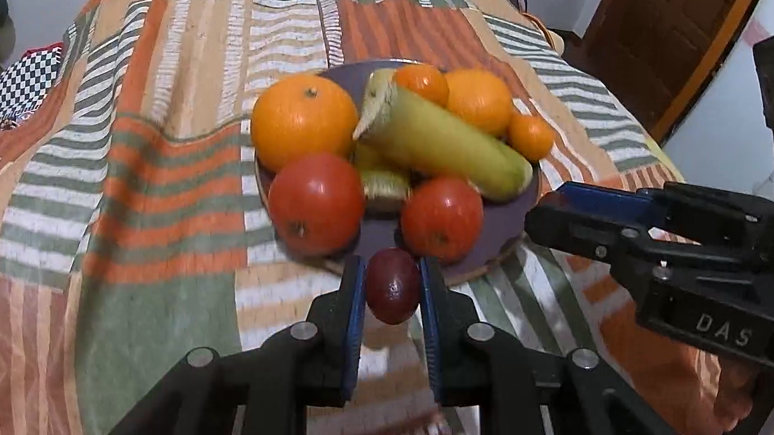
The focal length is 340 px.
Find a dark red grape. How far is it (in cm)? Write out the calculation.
Pixel: (393, 285)
Edges: (393, 248), (393, 325)
Apparent size = 325 - 248 = 77 px
Physical size ≈ 2.7 cm
Distance from the camera = focal length * physical size / apparent size = 340 * 2.7 / 77 = 11.9 cm
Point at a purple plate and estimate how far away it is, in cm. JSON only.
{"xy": [500, 232], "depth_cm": 19.9}
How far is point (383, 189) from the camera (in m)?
0.18
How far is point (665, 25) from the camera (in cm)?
128.3
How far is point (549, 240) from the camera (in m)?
0.13
